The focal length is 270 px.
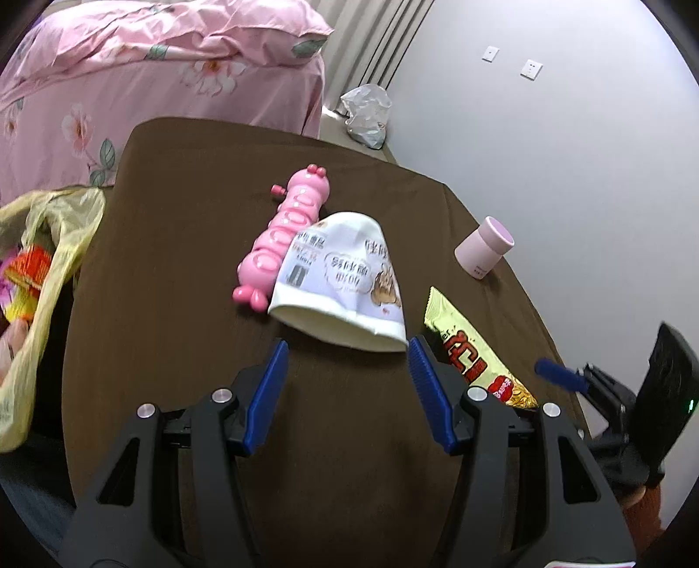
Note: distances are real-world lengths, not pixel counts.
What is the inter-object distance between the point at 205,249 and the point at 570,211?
2.909 ft

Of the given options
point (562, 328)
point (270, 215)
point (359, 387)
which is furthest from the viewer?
point (562, 328)

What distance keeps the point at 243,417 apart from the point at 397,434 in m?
0.113

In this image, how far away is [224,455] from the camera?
5.0 centimetres

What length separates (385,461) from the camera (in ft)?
0.424

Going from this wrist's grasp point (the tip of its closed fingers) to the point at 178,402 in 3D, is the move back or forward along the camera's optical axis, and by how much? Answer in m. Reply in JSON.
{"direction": "back", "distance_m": 0.027}

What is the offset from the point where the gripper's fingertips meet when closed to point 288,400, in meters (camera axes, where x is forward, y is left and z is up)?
(0.001, 0.031, -0.031)

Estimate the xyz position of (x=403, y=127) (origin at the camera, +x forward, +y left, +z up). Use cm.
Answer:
(151.4, -36.5, 97.8)

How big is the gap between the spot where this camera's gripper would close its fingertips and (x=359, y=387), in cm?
4.1

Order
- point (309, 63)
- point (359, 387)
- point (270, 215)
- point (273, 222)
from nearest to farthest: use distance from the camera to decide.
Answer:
point (359, 387) → point (273, 222) → point (270, 215) → point (309, 63)

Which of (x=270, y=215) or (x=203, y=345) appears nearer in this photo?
(x=203, y=345)

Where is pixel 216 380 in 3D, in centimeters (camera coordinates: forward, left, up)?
(12.0, 6.8, -5.2)

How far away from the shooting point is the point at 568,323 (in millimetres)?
574

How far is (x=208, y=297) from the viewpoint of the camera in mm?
146

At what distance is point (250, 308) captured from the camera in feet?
0.508

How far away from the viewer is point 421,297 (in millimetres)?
237

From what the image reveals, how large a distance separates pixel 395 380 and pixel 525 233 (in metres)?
0.838

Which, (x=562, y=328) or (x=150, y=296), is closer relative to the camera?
(x=150, y=296)

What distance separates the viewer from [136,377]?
0.323 ft

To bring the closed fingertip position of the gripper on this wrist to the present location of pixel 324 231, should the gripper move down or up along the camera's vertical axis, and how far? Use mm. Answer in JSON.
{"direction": "up", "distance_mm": 66}

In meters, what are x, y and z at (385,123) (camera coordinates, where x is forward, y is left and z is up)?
(1.590, -0.260, 1.051)

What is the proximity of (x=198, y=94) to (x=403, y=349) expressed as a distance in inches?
18.26

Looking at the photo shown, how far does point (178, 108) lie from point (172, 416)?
1.544 feet

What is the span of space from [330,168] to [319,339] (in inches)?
9.06

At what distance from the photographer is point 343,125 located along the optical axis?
5.846 feet

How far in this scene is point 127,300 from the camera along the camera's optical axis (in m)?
0.118
